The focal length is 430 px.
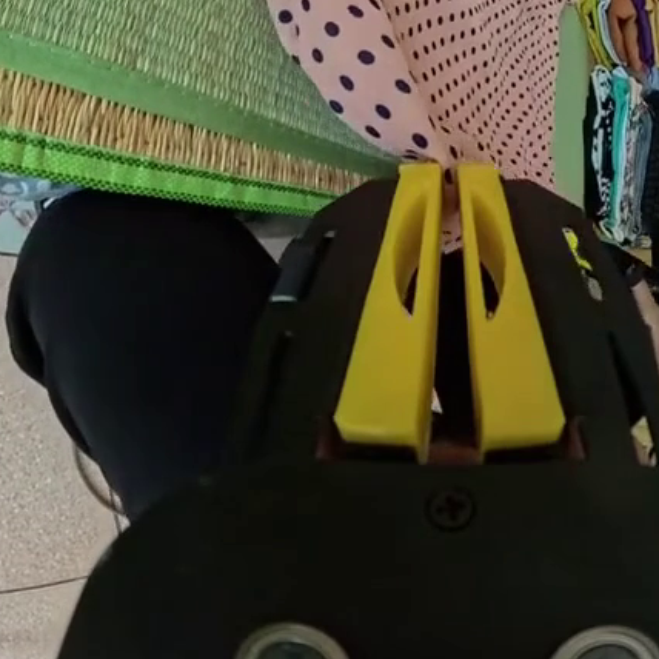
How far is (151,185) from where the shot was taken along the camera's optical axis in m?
0.176

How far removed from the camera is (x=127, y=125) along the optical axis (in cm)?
16.1

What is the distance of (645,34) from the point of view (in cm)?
55.6

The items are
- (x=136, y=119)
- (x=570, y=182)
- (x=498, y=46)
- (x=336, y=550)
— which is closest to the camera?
(x=336, y=550)

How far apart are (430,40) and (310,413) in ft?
1.038

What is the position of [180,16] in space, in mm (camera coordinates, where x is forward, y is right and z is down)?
(157, -76, -129)

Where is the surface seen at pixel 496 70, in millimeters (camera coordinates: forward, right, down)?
(359, 163, -258)

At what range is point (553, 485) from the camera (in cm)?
5.4

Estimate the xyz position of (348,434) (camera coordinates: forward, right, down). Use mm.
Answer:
(73, 3, 17)

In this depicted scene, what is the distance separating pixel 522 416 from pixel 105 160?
0.172m

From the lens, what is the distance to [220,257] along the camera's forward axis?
0.209 m

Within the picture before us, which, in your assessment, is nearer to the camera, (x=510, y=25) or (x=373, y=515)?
(x=373, y=515)

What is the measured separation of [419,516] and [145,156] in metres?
0.172

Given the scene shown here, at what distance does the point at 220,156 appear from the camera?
0.640 ft

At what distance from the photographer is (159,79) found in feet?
0.529

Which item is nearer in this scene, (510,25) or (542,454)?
(542,454)

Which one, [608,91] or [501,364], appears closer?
[501,364]

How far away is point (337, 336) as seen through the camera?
82 millimetres

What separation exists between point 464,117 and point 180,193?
10.44 inches

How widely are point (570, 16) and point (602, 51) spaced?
0.749 feet

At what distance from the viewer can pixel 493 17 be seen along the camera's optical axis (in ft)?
1.086

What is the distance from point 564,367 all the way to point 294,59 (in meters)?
0.206

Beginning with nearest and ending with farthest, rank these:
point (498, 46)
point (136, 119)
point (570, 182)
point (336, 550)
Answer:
1. point (336, 550)
2. point (136, 119)
3. point (498, 46)
4. point (570, 182)
